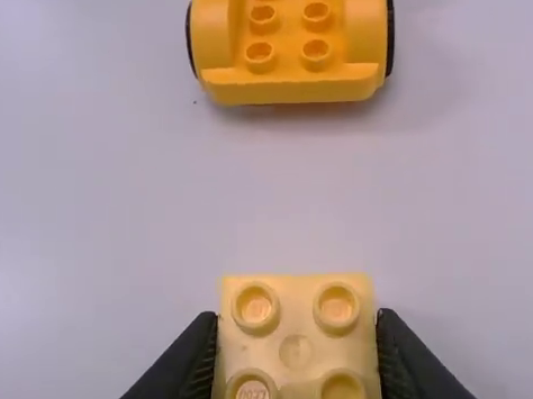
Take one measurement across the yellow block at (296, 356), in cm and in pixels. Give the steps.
Physical size ≈ 3.1 cm
Edges: (217, 356), (376, 356)
Apparent size = 376 − 217 = 159 px
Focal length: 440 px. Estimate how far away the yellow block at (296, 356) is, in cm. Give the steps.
Depth = focal length × physical size / apparent size = 440 × 3.1 / 159 = 8.6 cm
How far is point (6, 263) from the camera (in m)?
0.124
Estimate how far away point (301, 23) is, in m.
0.132
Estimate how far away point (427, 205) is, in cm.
12.2
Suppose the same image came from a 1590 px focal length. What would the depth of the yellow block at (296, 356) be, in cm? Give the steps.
Depth = focal length × physical size / apparent size = 1590 × 3.1 / 159 = 31.0 cm
